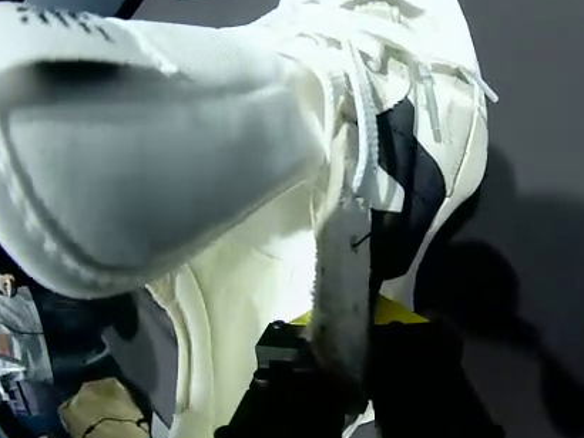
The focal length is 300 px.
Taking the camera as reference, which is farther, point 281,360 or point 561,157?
point 561,157

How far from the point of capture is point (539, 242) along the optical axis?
5.98 inches

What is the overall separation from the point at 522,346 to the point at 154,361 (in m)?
0.402

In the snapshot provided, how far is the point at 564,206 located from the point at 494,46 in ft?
0.469

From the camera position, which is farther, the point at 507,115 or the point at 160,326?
the point at 160,326

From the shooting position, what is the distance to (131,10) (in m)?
1.657

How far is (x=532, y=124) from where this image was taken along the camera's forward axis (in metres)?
0.158

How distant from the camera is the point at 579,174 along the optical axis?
5.39 inches

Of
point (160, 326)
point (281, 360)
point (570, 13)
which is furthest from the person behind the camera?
point (160, 326)

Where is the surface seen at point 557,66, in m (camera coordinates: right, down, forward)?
(0.203, -0.118, 0.144)

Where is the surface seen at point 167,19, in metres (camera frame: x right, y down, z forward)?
(-0.267, -0.367, 0.457)

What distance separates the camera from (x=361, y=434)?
0.201 metres

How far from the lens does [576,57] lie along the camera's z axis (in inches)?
5.26

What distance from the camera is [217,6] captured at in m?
0.371

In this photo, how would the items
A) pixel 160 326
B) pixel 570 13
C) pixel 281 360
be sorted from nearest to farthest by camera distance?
pixel 281 360 < pixel 570 13 < pixel 160 326

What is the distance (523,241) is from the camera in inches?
6.23

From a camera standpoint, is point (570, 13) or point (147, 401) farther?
point (147, 401)

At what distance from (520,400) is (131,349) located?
18.24 inches

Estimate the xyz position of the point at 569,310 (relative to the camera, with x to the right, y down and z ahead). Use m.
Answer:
(0.181, 0.072, 0.134)

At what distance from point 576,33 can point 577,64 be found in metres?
0.038

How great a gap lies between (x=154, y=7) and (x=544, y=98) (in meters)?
0.746

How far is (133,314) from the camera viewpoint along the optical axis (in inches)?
14.63

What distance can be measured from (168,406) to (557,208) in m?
0.473
